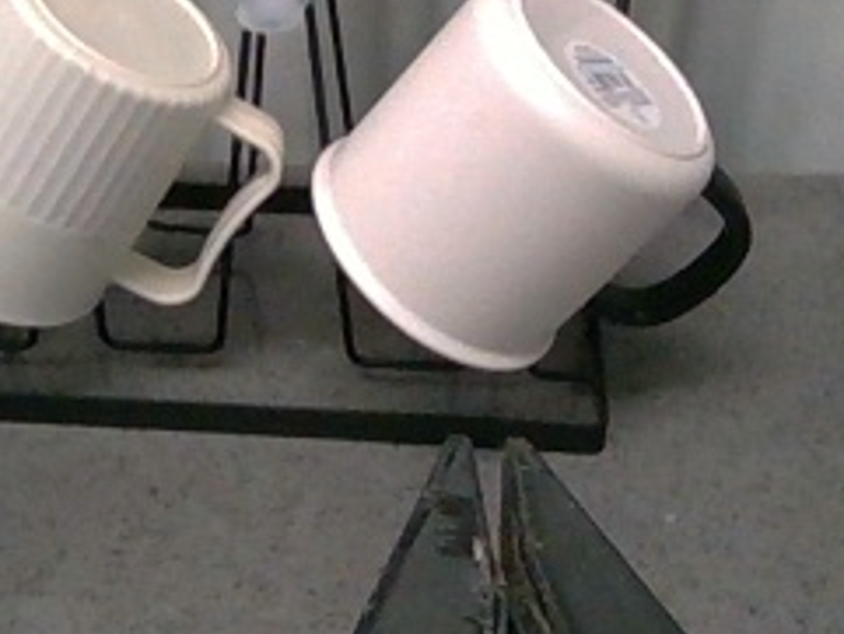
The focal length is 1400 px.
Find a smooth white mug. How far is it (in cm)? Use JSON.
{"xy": [541, 145], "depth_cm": 37.6}
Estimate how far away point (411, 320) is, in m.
0.40
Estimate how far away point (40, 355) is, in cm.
50.3
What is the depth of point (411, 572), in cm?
8.2
